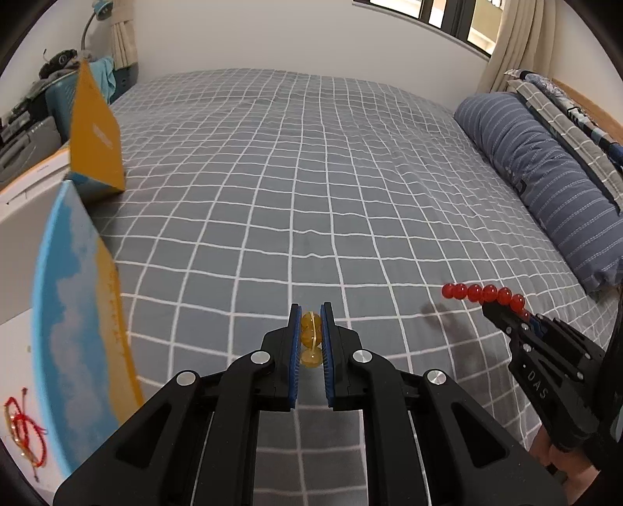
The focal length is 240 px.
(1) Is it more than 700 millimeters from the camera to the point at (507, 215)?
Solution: no
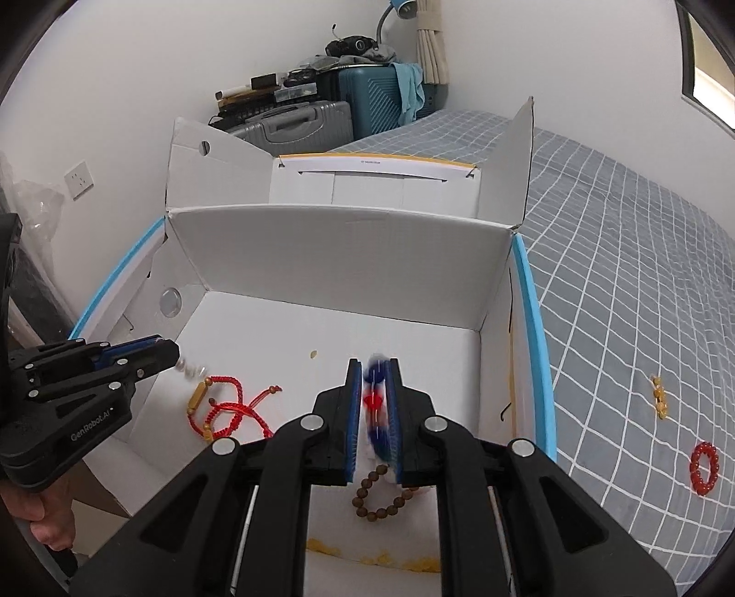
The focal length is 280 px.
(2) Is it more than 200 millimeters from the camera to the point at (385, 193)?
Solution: yes
